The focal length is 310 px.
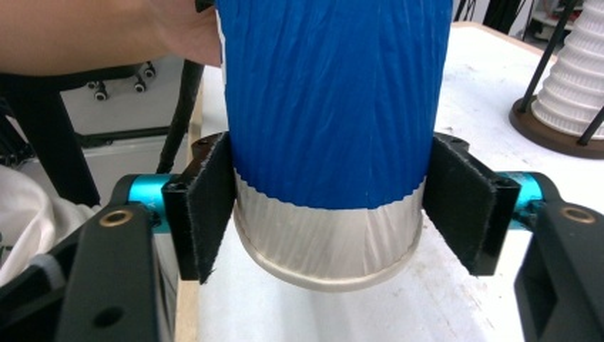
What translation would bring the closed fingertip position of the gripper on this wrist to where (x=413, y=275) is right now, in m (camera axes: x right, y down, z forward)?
(0.064, 0.062, 0.089)

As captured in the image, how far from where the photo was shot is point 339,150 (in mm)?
76

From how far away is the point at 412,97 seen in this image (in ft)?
0.25

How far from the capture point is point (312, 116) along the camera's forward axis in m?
0.07

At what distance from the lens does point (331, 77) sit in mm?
69

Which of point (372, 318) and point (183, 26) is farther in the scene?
point (183, 26)

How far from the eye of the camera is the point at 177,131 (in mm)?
377

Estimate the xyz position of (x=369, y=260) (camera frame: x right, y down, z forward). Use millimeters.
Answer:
(20, 26, 90)

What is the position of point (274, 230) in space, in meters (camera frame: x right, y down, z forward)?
(-0.008, 0.018, 0.091)

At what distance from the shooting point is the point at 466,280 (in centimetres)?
19.8

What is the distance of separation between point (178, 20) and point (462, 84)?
1.167 feet

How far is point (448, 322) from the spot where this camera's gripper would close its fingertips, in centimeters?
13.0

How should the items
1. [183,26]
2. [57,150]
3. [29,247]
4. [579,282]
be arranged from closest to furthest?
1. [579,282]
2. [183,26]
3. [29,247]
4. [57,150]

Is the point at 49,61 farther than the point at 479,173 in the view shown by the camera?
Yes

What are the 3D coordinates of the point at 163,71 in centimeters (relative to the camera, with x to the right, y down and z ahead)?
(-90.8, -64.4, 201.8)

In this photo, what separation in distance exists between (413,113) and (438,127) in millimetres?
279

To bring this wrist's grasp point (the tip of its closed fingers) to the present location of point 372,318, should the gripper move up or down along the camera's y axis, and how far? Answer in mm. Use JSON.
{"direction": "down", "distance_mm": 81}

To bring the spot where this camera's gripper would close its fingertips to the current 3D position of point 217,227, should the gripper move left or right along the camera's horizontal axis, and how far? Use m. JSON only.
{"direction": "left", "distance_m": 0.033}

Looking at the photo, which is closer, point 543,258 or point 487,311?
point 543,258

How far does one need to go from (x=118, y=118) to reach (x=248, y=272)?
1666 mm

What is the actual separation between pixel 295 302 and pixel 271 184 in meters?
0.13

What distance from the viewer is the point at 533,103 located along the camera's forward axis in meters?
0.33

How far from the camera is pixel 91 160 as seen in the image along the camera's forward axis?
4.397ft

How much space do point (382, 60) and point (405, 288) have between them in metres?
0.17

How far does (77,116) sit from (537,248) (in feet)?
6.54

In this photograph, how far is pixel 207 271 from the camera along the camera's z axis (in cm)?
8.4

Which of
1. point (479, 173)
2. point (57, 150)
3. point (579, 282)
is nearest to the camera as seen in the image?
point (579, 282)
